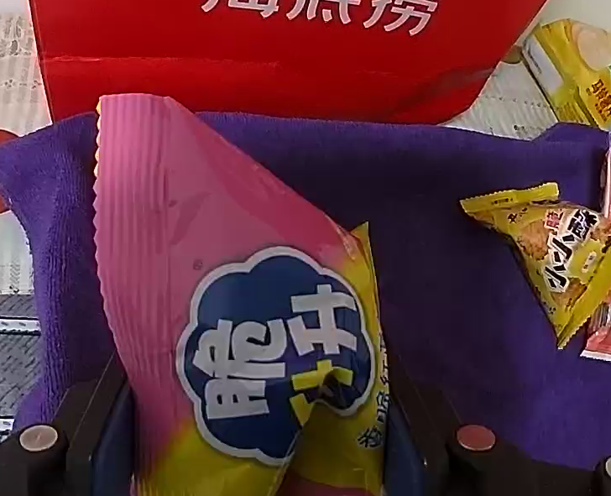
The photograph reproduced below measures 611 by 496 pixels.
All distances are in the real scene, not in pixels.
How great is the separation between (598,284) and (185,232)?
20.5 centimetres

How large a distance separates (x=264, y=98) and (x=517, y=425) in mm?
190

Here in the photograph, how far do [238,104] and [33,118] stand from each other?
104 mm

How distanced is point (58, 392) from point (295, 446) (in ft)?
0.314

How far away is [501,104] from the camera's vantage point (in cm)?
33.0

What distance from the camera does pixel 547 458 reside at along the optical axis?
21.2cm

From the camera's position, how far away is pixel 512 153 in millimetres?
256

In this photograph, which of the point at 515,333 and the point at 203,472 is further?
the point at 515,333

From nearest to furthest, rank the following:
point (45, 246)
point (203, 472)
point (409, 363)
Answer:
1. point (203, 472)
2. point (45, 246)
3. point (409, 363)

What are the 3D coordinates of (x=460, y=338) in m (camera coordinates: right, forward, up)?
(0.071, 0.226, -0.042)

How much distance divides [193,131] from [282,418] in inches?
2.09

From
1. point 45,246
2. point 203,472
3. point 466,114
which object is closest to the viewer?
point 203,472

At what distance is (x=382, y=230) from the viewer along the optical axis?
0.234 metres

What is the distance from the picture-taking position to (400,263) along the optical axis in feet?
0.764

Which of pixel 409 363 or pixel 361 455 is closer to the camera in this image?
pixel 361 455

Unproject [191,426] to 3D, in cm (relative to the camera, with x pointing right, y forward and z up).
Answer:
(-1.9, 8.2, -3.0)

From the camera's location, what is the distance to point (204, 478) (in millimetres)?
82

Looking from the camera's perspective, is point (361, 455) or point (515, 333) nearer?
point (361, 455)

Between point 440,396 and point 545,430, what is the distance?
165 mm

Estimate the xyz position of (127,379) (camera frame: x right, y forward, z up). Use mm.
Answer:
(-33, 90, -25)

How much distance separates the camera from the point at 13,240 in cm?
19.2

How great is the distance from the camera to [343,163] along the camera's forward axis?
8.84 inches

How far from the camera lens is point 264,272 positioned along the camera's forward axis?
86mm
